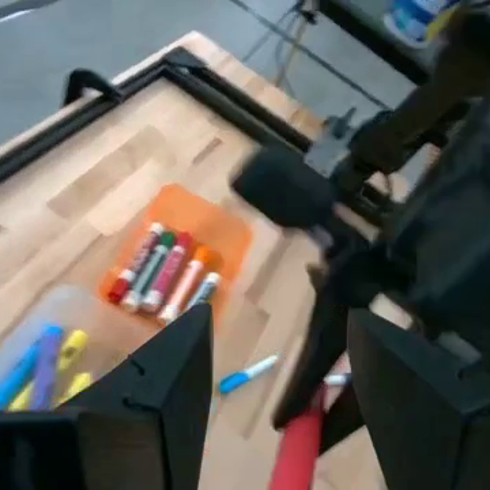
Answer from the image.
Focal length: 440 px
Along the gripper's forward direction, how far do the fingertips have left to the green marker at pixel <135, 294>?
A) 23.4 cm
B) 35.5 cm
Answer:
B) 35.5 cm
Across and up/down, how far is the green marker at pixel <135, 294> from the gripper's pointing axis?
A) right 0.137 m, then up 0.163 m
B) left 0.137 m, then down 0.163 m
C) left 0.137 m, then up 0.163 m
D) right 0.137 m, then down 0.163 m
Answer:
B) left 0.137 m, then down 0.163 m
